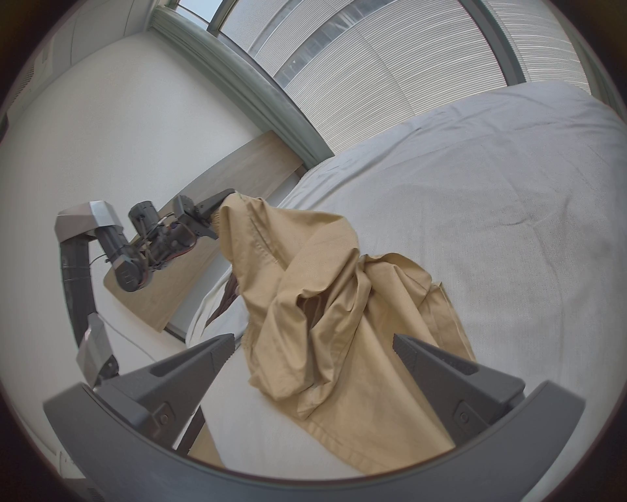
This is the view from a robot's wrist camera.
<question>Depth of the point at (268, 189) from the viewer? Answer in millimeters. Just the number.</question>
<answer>1091</answer>
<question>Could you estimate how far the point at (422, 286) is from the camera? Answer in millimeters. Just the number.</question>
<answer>157</answer>
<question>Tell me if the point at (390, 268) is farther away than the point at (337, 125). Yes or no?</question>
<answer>No.</answer>
